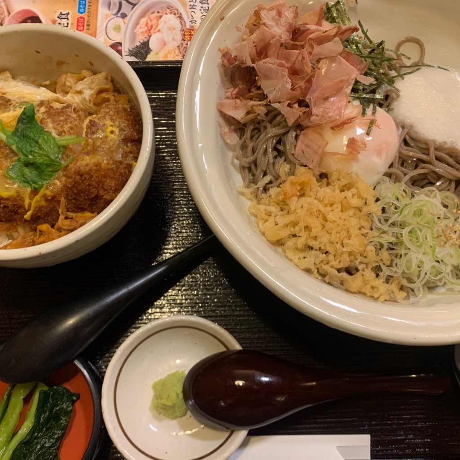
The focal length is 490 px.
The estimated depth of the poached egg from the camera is 30.7 cm.
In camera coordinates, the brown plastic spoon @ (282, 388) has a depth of 28.7 cm.
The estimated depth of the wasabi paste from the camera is 29.3 cm.
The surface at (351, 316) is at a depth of 25.6 cm.
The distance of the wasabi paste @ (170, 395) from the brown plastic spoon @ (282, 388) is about 6.8 cm.
